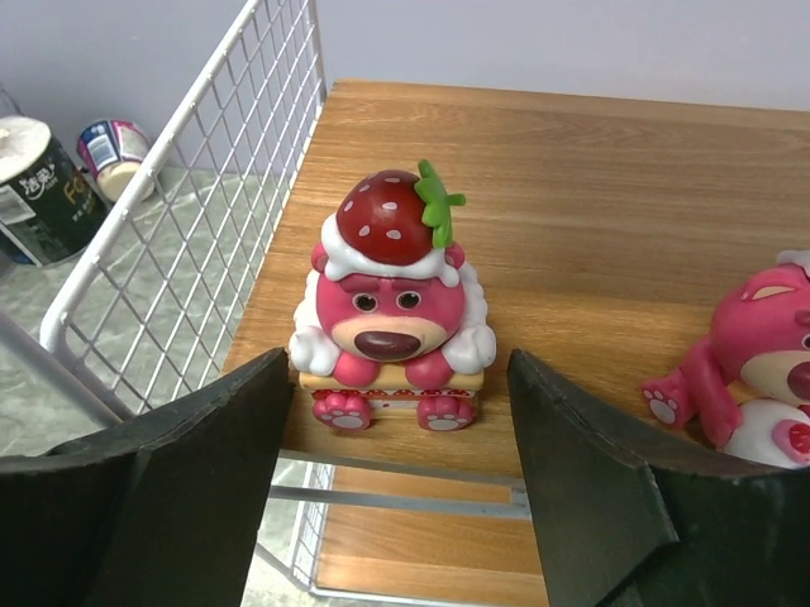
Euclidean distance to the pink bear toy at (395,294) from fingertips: 4.5 centimeters.
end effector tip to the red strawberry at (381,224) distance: 6.1 centimeters.
